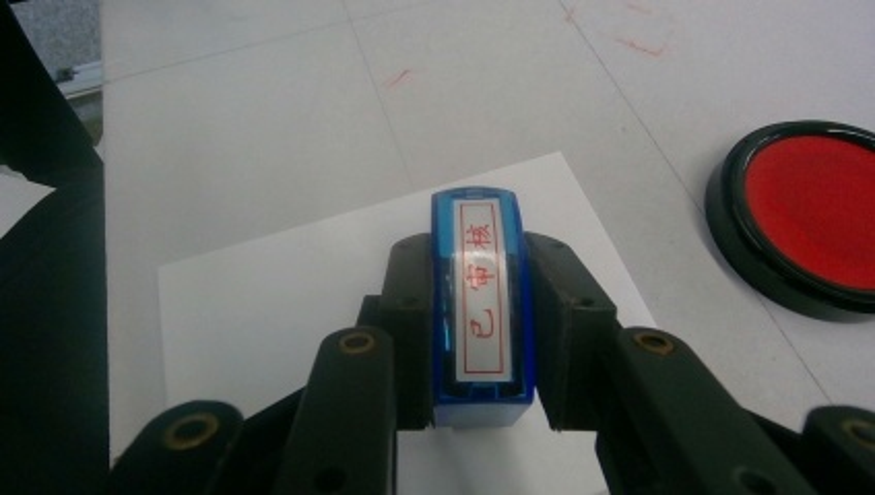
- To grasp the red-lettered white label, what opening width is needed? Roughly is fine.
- 1 cm
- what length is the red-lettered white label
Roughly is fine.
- 4 cm
